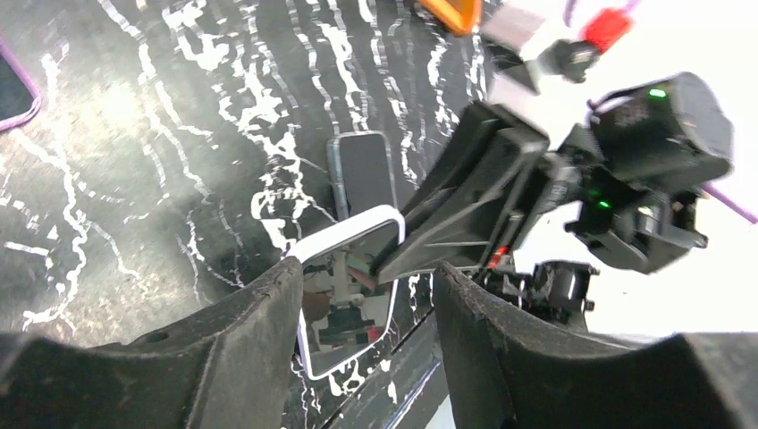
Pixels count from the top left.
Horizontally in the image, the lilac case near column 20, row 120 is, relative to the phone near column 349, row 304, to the left.
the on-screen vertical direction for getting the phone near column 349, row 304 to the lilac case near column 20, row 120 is up
